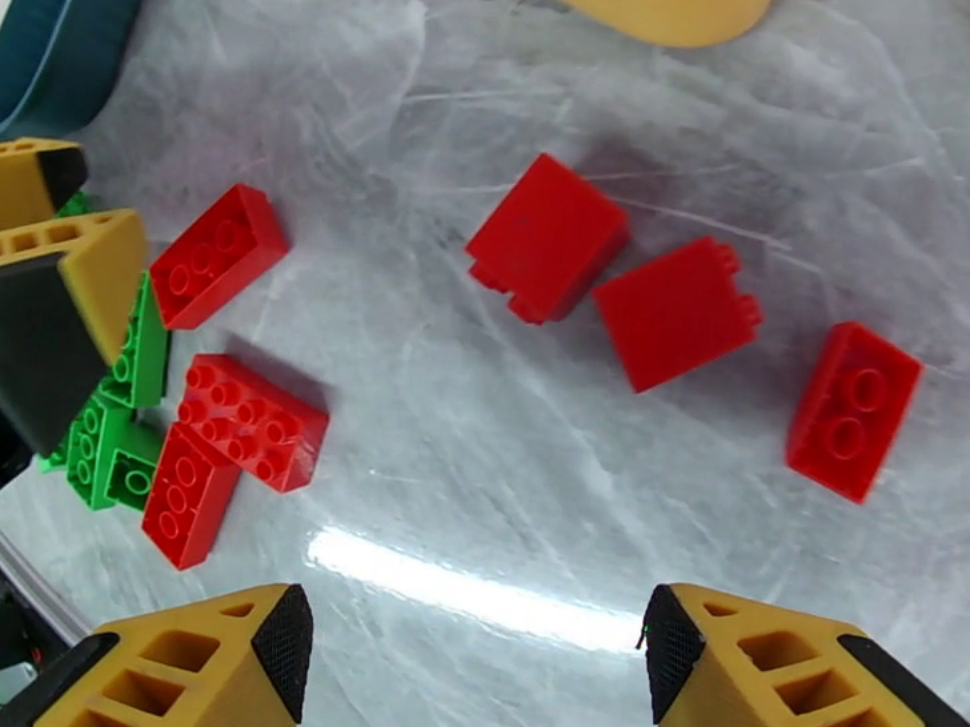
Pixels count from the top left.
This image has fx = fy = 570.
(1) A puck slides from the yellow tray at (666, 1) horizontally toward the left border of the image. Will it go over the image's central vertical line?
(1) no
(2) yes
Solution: 2
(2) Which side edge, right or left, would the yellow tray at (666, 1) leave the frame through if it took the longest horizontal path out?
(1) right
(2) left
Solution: 2
